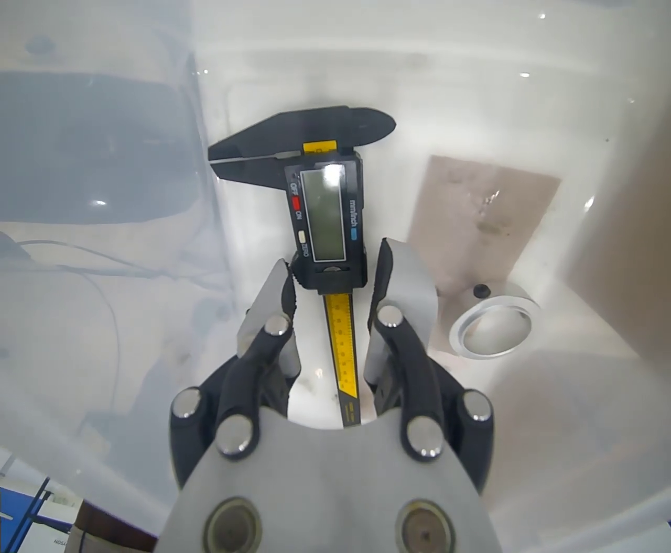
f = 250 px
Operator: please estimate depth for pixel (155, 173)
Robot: around 10.4cm
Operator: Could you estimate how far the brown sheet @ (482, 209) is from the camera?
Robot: around 11.1cm
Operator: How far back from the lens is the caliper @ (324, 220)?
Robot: around 9.9cm
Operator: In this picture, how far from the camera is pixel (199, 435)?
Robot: around 6.2cm
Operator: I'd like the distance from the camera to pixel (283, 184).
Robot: around 9.9cm
